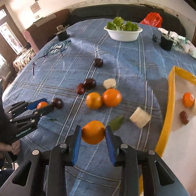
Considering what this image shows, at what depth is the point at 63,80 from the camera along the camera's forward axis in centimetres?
25.4

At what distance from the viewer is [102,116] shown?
0.185 metres

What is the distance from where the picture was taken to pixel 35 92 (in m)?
0.253

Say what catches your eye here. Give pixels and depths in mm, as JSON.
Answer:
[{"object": "yellow-rimmed tray", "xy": [170, 96], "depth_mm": 145}]

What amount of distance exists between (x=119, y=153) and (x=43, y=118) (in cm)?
20.5

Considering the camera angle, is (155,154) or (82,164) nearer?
(155,154)

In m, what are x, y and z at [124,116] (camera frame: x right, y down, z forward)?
(0.052, 0.035, 0.178)

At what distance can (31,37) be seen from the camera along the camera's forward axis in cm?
83.4

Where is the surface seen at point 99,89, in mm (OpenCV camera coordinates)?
(3, -20, 218)

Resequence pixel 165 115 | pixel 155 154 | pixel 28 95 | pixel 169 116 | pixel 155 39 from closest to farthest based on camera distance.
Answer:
pixel 155 154 < pixel 169 116 < pixel 165 115 < pixel 28 95 < pixel 155 39

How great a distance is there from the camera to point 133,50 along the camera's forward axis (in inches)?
10.68

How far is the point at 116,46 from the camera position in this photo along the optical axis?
0.958ft

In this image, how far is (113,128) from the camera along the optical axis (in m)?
0.169

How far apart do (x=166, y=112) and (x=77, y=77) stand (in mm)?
234

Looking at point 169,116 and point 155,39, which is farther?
point 155,39

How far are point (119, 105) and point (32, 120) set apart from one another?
17.6 centimetres

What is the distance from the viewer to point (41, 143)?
0.169 metres

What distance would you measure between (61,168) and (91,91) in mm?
183
